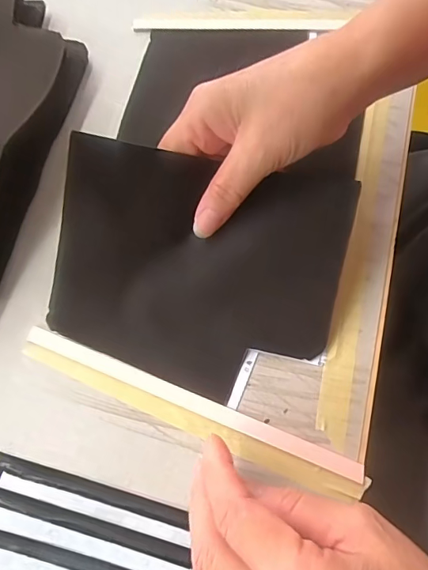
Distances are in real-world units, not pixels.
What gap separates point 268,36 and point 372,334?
245mm

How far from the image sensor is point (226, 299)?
271mm

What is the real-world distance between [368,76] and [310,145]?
0.045 meters

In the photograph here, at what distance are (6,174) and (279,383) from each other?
0.744 ft

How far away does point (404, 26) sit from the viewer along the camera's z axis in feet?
0.750

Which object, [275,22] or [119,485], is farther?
[275,22]

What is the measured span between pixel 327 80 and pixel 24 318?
23.0 cm

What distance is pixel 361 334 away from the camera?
10.89 inches

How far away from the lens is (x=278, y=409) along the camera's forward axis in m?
0.268

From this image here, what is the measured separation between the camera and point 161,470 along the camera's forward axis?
10.31 inches

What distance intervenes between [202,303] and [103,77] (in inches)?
8.07

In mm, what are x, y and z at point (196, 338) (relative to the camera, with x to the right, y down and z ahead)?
(-11, 33, 277)

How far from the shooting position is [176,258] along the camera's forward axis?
0.904 feet

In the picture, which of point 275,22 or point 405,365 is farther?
point 405,365

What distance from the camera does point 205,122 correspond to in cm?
24.7

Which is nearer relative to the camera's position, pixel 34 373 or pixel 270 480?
pixel 270 480

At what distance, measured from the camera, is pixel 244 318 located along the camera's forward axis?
0.272 m

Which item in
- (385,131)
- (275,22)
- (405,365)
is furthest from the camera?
(405,365)

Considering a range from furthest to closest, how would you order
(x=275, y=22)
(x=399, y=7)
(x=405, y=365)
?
(x=405, y=365), (x=275, y=22), (x=399, y=7)

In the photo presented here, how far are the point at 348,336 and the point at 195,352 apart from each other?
96 mm

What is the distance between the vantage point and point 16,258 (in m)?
0.311

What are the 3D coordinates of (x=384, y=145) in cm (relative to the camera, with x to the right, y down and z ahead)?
(12.0, -9.9, 31.3)

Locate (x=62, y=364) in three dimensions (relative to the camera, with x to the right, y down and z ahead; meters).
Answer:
(-0.095, 0.050, 0.283)
